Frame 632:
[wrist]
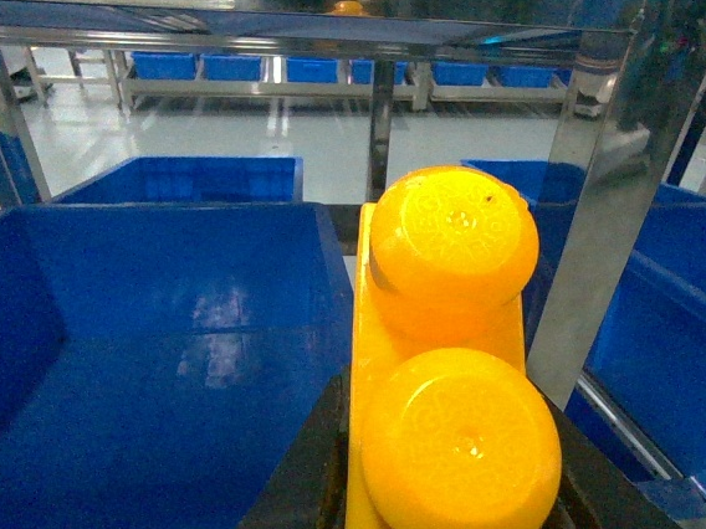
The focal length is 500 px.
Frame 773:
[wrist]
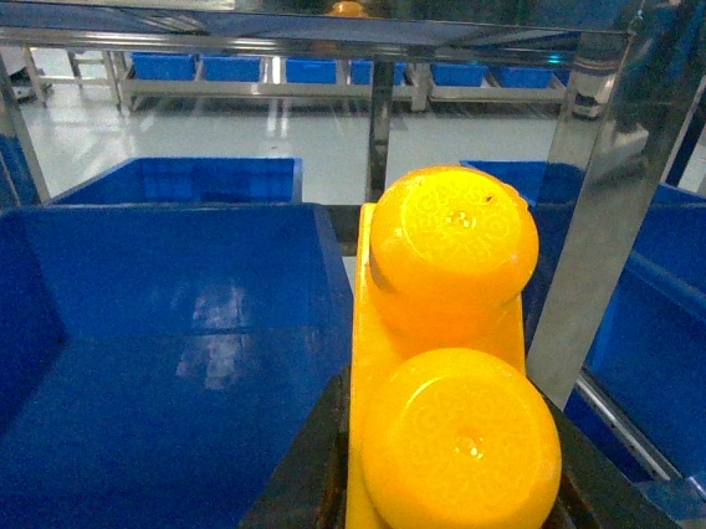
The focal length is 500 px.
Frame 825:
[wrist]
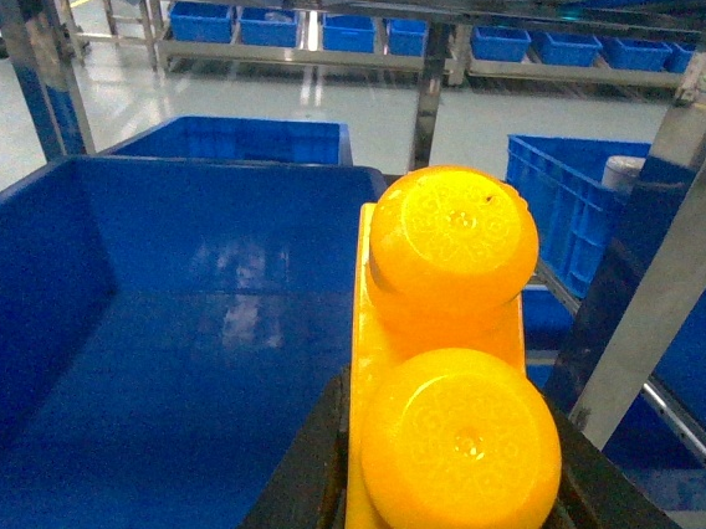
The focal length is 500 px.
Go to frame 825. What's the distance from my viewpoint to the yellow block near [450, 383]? approx. 64 millimetres
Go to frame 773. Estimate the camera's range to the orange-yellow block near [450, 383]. approx. 64 millimetres
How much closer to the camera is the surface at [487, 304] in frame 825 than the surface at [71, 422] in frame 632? 430 millimetres
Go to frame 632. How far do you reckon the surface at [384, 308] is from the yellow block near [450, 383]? approx. 17 millimetres
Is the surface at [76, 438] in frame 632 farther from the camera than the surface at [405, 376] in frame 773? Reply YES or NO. YES
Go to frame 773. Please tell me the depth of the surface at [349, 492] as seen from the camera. approx. 73 millimetres
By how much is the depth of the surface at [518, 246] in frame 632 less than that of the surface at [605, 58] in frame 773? 124 millimetres
